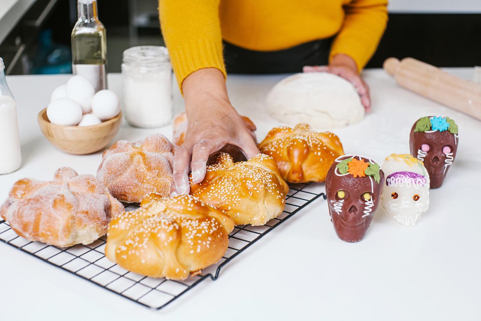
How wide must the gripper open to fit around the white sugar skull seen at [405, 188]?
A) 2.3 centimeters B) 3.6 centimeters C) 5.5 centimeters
C
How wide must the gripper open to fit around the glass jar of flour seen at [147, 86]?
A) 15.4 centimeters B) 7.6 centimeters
B
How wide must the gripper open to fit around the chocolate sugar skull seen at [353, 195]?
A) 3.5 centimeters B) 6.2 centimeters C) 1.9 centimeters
B
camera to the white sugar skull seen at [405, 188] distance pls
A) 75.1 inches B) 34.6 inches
B
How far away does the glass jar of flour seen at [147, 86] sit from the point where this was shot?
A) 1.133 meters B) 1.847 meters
A
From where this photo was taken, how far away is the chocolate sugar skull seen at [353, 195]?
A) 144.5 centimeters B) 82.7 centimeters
B
